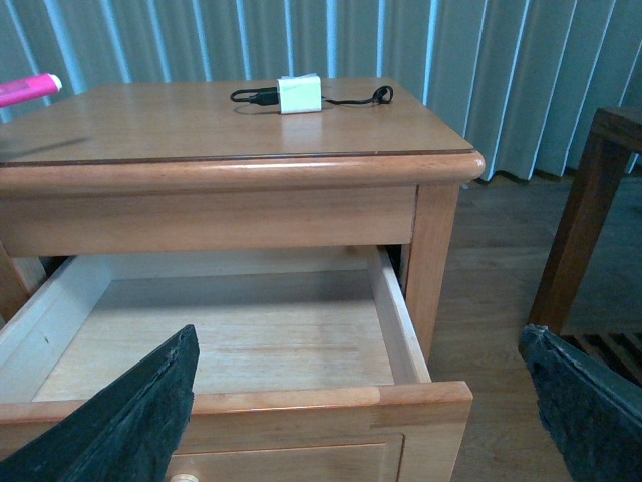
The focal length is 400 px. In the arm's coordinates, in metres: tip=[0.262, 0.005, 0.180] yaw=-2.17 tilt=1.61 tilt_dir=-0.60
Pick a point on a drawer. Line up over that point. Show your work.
Drawer: pixel (231, 331)
Where the gripper would land: below the image
Error right in the image ≈ -0.116 m
Error up in the image ≈ 0.261 m
Image right, in the arm's axes = (cos(yaw), sin(yaw)) = (cos(-2.17), sin(-2.17)) = (-0.564, -0.826)
Image up, in the arm's axes = (-sin(yaw), cos(yaw)) = (0.826, -0.564)
Move = error right × image right + error up × image up = -0.116 × (-0.564, -0.826) + 0.261 × (0.826, -0.564) = (0.281, -0.051) m
Goal = tip + move = (0.262, 0.005) + (0.281, -0.051) = (0.543, -0.046) m
Distance to move = √(0.281² + (-0.051)²) = 0.286 m
Lined up before the move (within 0.02 m)? 0.286 ≥ 0.02, so no
